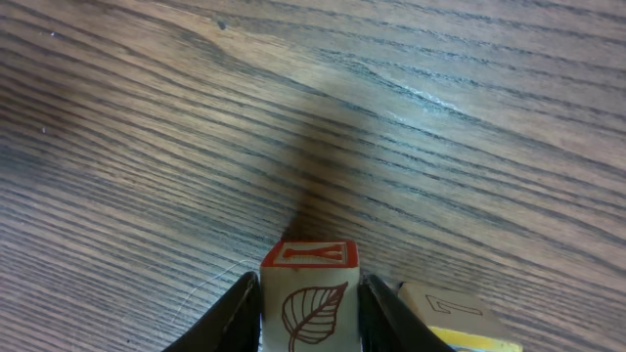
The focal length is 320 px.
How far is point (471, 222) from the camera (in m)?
0.116
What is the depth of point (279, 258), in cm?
9.5
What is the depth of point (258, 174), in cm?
12.2
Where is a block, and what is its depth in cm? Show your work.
Position in the image: (309, 269)
Edge pixels: (263, 297), (356, 296)
Span in pixels = sqrt((356 - 263)^2 + (297 - 296)^2) = 93 px
Real span: about 2.5 cm
Distance from the camera = focal length * real span / span in pixels = 320 * 2.5 / 93 = 8.6 cm
